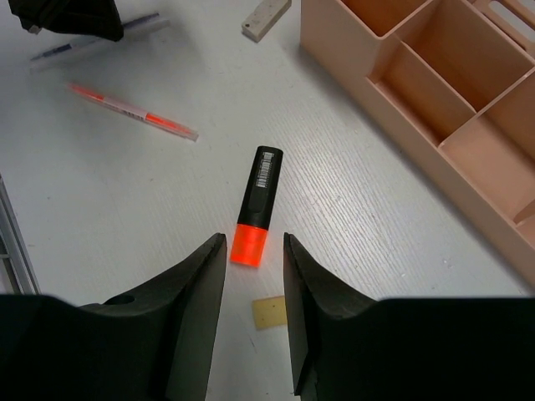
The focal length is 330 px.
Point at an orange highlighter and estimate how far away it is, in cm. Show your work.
Location: (259, 198)
Edge pixels: (244, 264), (270, 147)
Size in pixels = sqrt((270 - 244)^2 + (264 - 147)^2) = 120 px
Physical size ≈ 10.5 cm
Distance = focal length * physical size / size in pixels = 330 * 10.5 / 120 = 28.9 cm
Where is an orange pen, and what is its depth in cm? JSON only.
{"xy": [114, 104], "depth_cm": 31.6}
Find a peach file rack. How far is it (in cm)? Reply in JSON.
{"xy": [463, 125], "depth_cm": 24.0}
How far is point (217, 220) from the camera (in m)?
0.294
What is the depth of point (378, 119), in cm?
29.3
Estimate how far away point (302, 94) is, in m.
0.309
